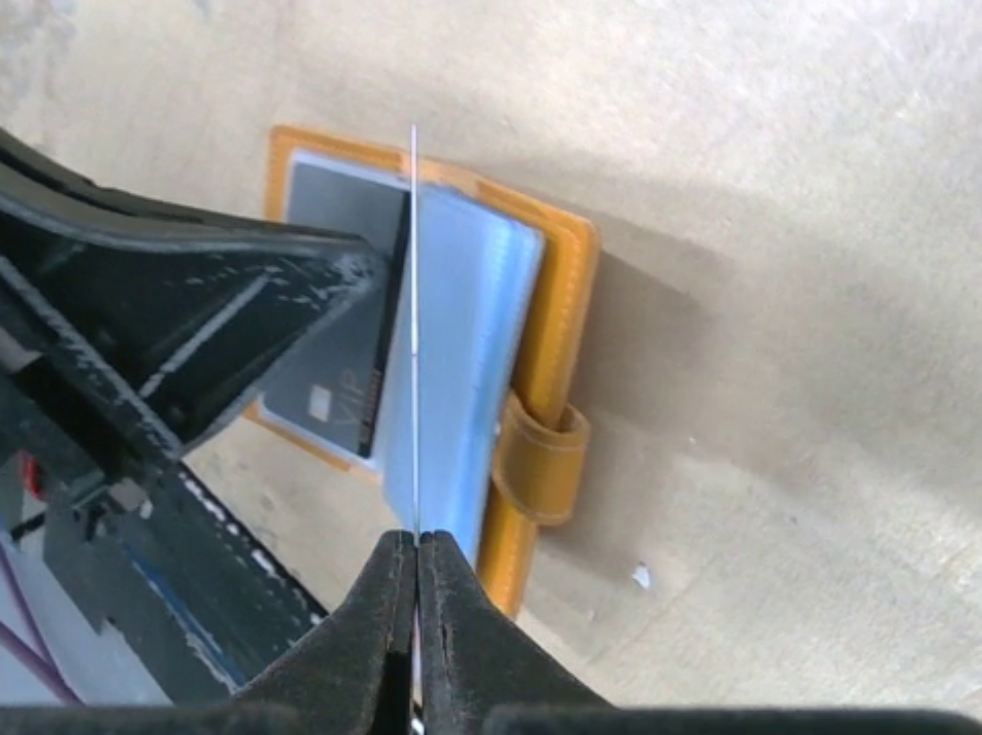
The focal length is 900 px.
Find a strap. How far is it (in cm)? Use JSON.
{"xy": [540, 451], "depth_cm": 20.9}
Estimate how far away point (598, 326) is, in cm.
22.9
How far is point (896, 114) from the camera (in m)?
0.17
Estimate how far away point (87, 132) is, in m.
0.39
